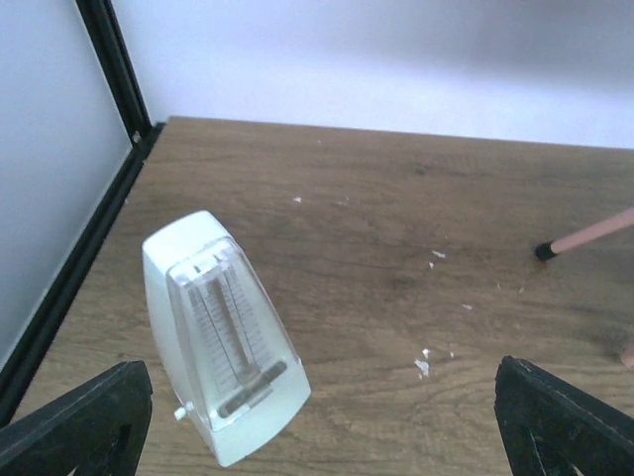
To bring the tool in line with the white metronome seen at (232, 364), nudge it left.
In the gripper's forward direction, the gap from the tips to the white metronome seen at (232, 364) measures 12 cm.
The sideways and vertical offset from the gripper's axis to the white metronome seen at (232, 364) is 6 cm left and 10 cm down.
